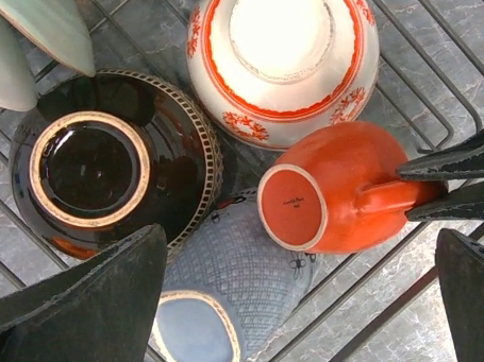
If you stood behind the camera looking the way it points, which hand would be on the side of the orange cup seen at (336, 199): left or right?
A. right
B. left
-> A
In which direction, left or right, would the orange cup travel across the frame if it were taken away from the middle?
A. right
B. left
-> A
